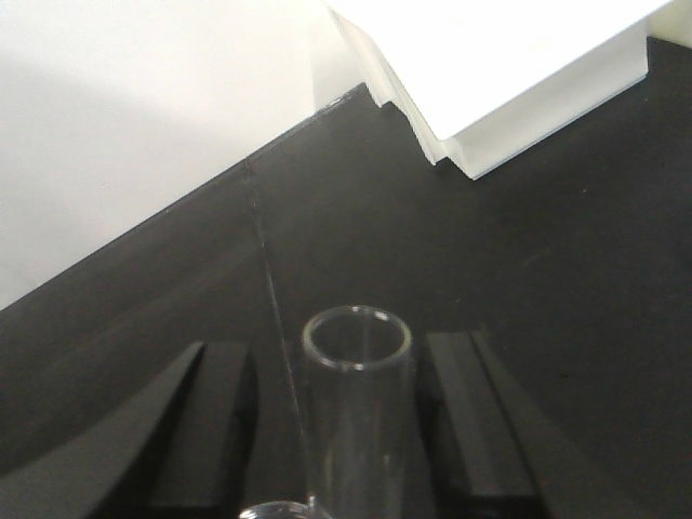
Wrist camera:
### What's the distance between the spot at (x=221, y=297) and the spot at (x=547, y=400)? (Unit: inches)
Around 10.4 inches.

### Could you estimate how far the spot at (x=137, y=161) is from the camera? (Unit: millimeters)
Around 572 millimeters.

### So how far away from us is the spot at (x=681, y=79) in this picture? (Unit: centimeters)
Around 32.6 centimeters.

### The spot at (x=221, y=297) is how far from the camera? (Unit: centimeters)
Around 42.0 centimeters.

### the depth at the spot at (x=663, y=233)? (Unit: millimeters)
Around 257 millimeters.

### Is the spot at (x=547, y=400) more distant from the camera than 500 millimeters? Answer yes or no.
No.

